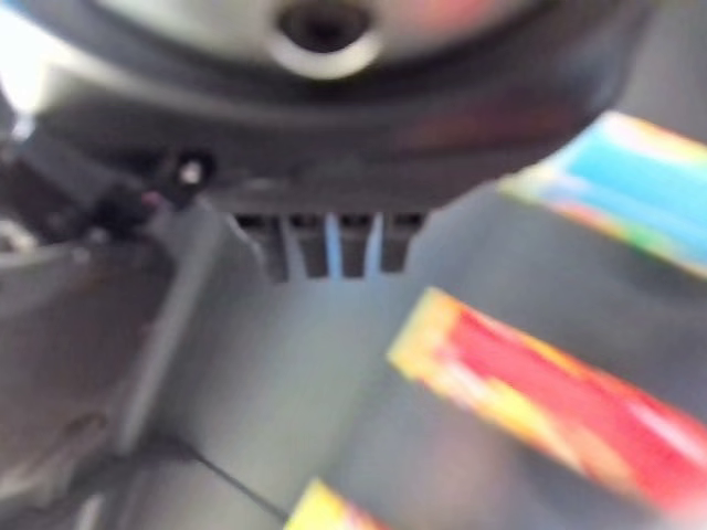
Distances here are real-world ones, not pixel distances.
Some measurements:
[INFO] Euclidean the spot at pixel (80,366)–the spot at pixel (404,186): 84 millimetres
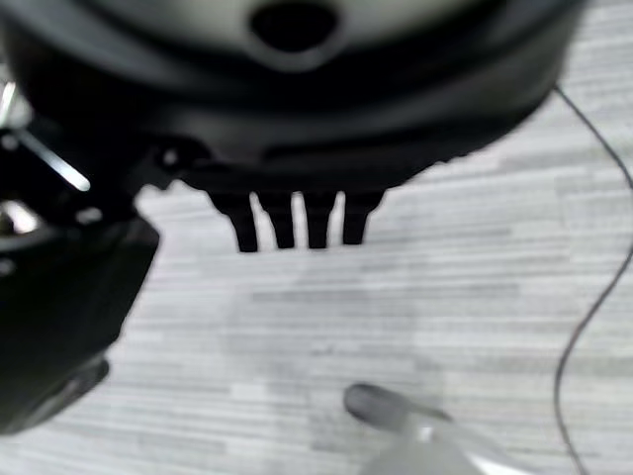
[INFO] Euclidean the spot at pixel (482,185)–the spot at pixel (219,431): 751 millimetres
